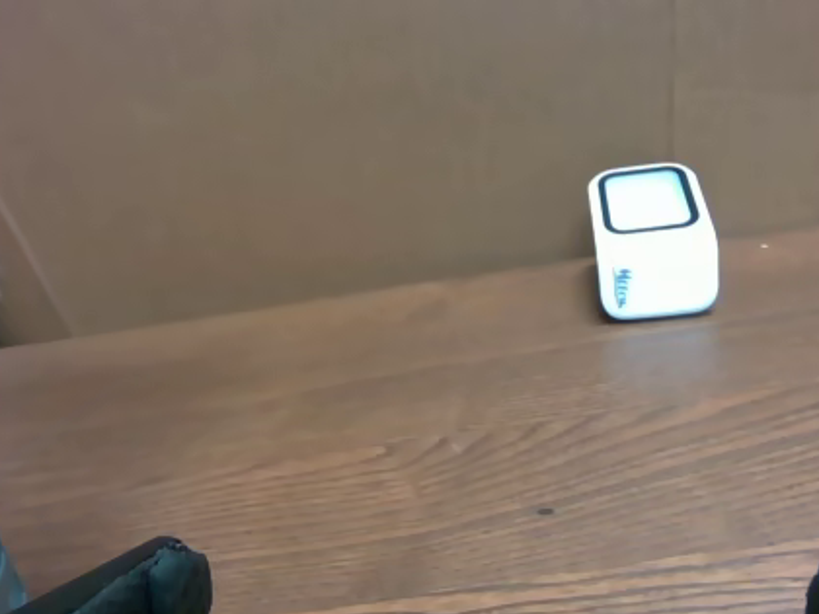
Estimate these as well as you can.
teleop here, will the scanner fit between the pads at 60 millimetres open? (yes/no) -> no
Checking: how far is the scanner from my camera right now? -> around 478 millimetres
